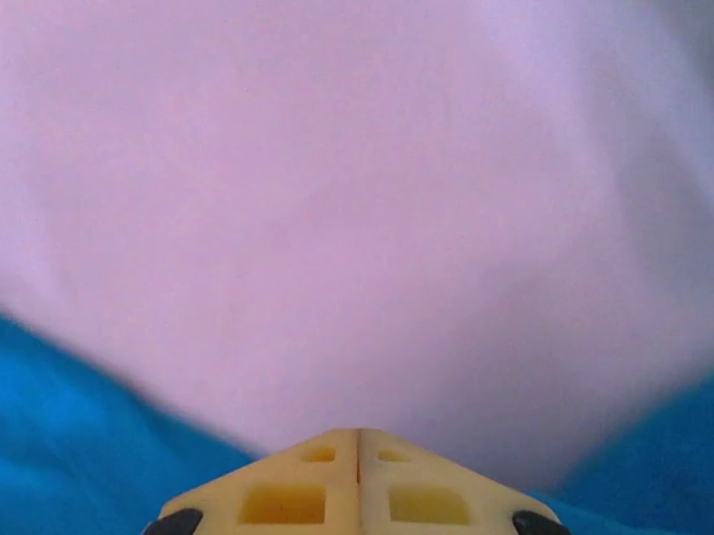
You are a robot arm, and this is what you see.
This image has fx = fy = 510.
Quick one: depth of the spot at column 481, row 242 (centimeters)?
Its depth is about 24.6 centimeters.
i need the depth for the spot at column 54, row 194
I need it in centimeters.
It's roughly 32.0 centimeters from the lens.
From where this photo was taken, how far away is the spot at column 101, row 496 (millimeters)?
Depth: 297 millimeters.
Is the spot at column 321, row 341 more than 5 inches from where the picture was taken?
yes
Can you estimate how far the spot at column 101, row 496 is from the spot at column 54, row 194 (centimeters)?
roughly 19.0 centimeters
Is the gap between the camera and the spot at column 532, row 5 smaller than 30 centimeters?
yes
